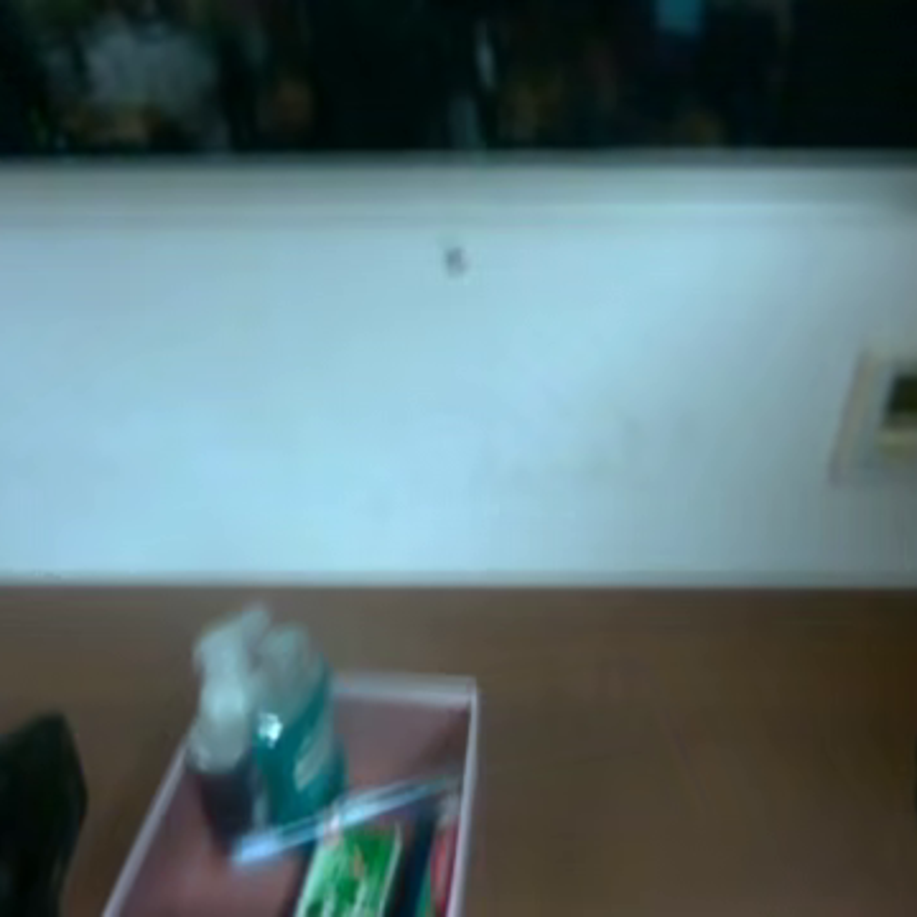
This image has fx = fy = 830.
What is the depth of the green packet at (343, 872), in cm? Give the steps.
True span ≈ 5.7 cm
Edge pixels: (309, 872), (396, 872)
Span in pixels = 396 − 309 = 87 px
Depth = focal length × true span ÷ span in pixels = 830 × 5.7 ÷ 87 = 54.4 cm
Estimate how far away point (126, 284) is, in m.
0.664
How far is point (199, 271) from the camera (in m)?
0.659
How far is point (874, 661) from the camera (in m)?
0.741
